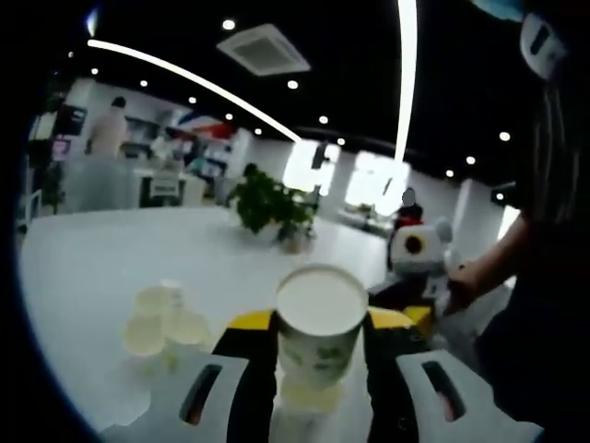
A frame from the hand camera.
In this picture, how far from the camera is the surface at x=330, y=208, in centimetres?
roughly 572.2 centimetres
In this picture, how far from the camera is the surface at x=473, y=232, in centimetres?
roughly 355.7 centimetres
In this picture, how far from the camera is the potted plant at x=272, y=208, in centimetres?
roughly 77.5 centimetres
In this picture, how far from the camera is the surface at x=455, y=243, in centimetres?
roughly 406.1 centimetres
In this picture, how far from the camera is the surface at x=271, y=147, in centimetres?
roughly 611.9 centimetres
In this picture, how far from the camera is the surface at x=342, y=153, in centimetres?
roughly 555.9 centimetres
